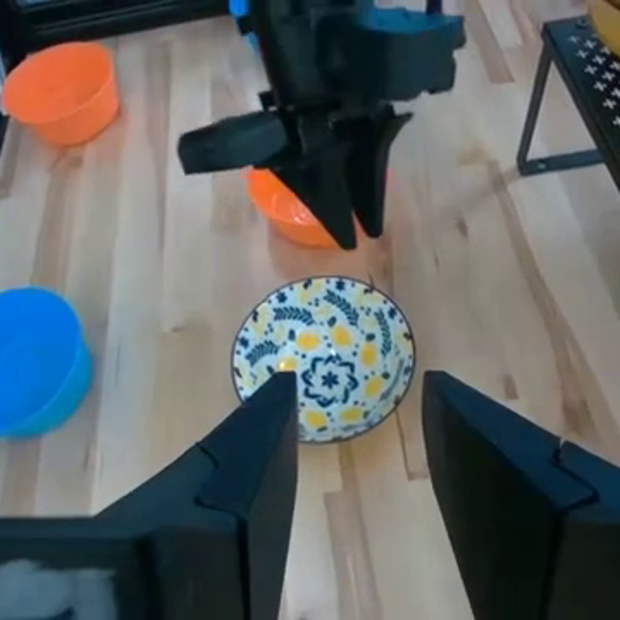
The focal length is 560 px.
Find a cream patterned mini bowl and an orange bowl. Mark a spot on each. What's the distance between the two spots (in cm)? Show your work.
Cream patterned mini bowl: pixel (324, 329), depth ~ 41.4 cm
Orange bowl: pixel (59, 93), depth ~ 60.5 cm
Difference across the image ~ 37.9 cm
Depth difference = 60.5 - 41.4 = 19.1 cm
Straight-line distance = sqrt(difference across the image**2 + depth difference**2) = sqrt(37.9**2 + 19.1**2) = 42.4 cm
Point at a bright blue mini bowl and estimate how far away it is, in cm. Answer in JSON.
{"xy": [9, 364], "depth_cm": 45.2}
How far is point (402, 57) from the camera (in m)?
0.261
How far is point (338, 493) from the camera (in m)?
0.375
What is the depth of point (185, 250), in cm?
49.4
